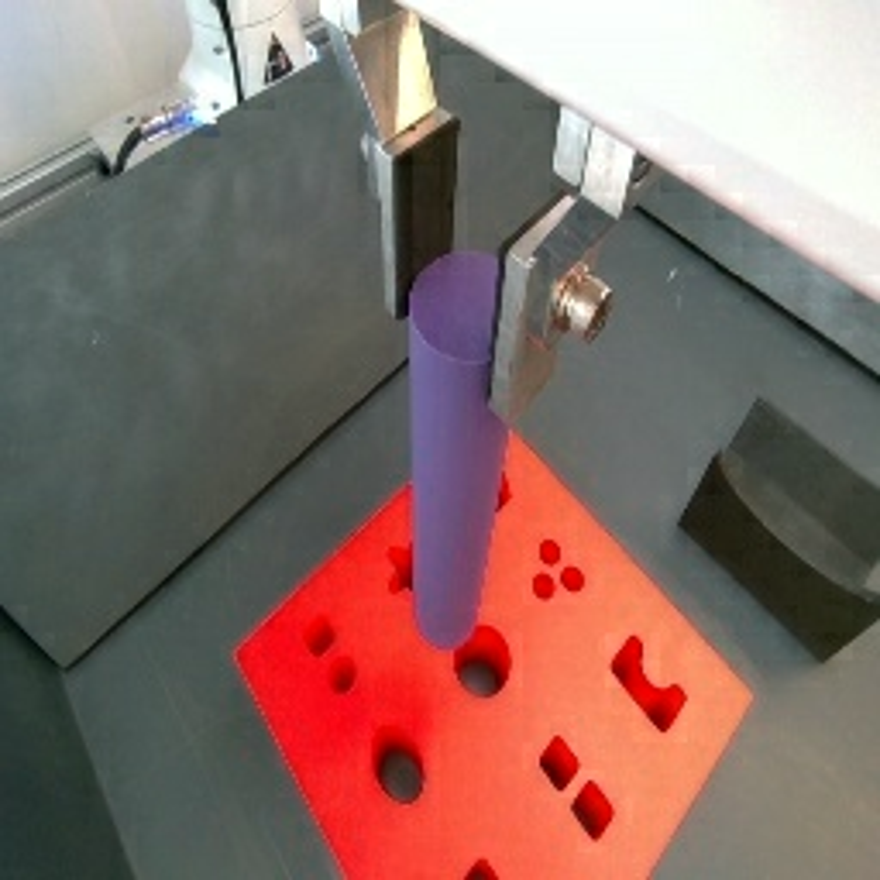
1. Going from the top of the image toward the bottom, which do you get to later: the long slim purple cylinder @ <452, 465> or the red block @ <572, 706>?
the red block
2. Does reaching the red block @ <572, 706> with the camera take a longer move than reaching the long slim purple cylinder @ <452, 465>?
yes
